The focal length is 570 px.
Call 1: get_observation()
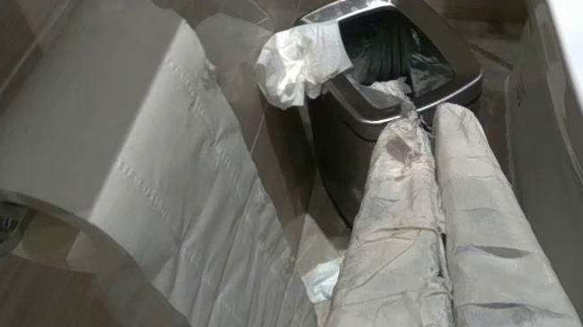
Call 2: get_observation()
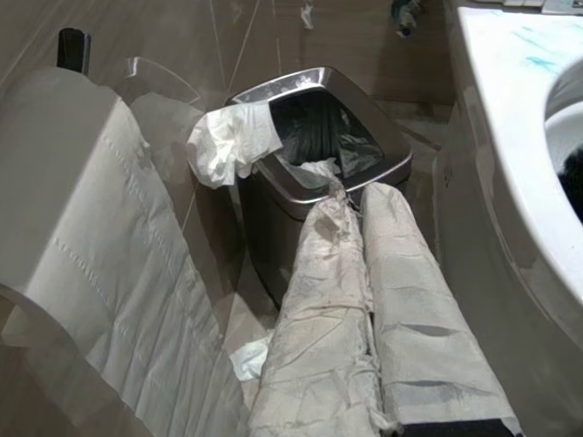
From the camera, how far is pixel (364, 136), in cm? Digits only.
73.7
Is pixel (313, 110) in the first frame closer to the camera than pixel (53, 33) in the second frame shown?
No.
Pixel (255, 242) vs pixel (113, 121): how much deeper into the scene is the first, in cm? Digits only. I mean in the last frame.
55.3
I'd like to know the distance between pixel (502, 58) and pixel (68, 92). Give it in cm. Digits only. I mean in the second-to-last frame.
103.1
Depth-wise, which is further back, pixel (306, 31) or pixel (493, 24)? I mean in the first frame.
pixel (493, 24)
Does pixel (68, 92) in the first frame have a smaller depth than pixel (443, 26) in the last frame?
Yes.
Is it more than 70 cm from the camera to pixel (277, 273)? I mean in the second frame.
Yes.
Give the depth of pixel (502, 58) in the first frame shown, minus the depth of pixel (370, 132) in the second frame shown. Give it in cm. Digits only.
39.0
